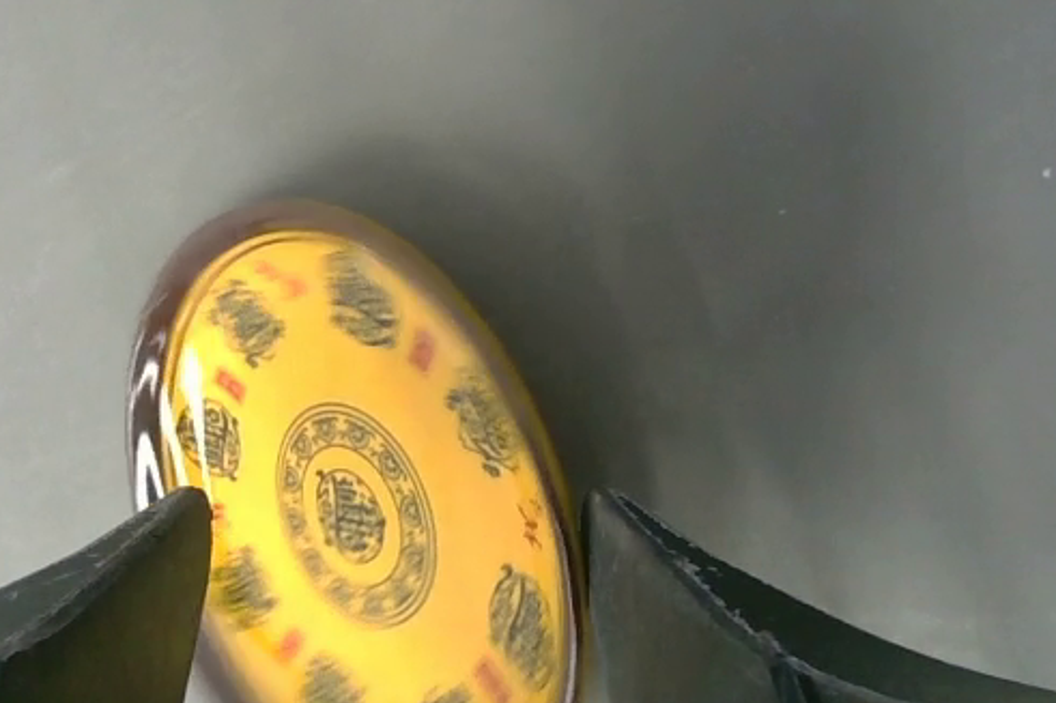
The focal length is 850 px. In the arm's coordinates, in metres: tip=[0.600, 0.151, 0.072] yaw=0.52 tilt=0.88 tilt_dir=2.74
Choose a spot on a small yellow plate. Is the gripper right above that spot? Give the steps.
Small yellow plate: pixel (355, 514)
Spot straight below the gripper: (474, 468)
Offset right in the picture ≈ -0.033 m
Offset up in the picture ≈ -0.018 m
Picture right, in the arm's axes = (cos(yaw), sin(yaw)) = (cos(0.52), sin(0.52)) = (0.868, 0.497)
Picture up, in the arm's axes = (-sin(yaw), cos(yaw)) = (-0.497, 0.868)
Move = offset right × picture right + offset up × picture up = -0.033 × (0.868, 0.497) + (-0.018) × (-0.497, 0.868) = (-0.020, -0.032) m
Goal = tip + move = (0.600, 0.151) + (-0.020, -0.032) = (0.580, 0.119) m
Length of the move = √((-0.020)² + (-0.032)²) = 0.038 m
Lined up (within 0.02 m)? 0.038 ≥ 0.02, so no
